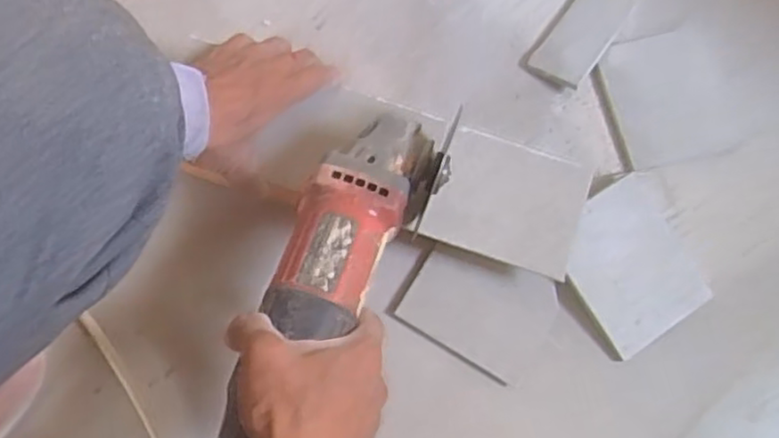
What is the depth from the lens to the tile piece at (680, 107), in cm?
61.8
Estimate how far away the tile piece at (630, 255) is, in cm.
56.5
